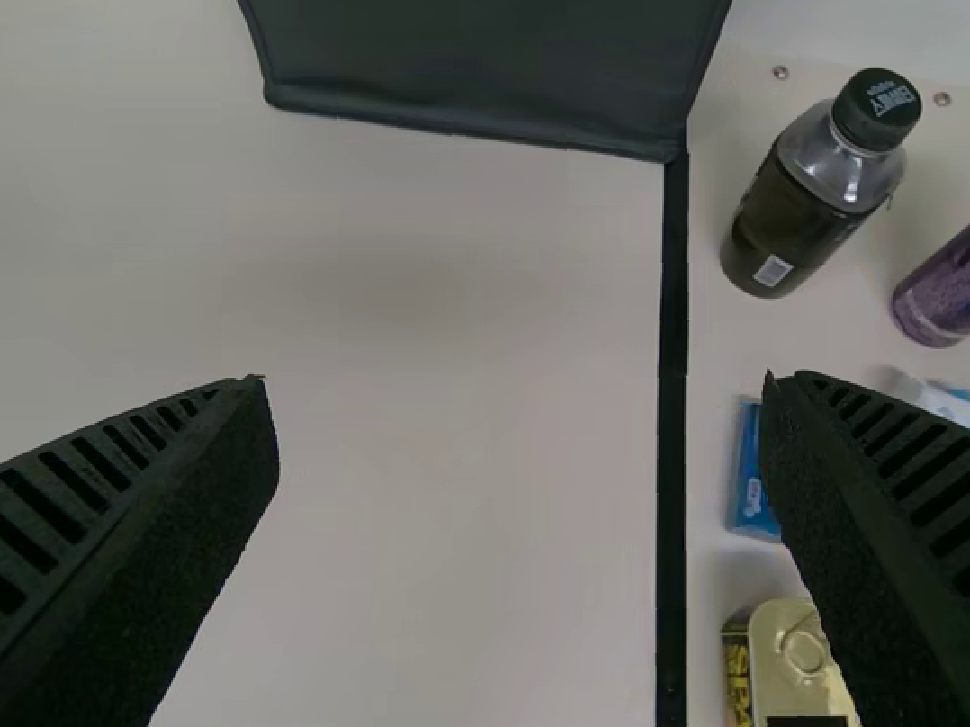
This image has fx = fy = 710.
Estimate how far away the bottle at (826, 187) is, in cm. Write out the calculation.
Physical span ~ 6.7 cm
Edges: (777, 138), (861, 222)
Span in the image = sqrt((861 - 777)**2 + (222 - 138)**2) = 119 px
Depth = focal length * physical span / span in the image = 710 * 6.7 / 119 = 40.0 cm
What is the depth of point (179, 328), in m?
0.430
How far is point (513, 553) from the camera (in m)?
0.406
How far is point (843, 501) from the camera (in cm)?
8.4
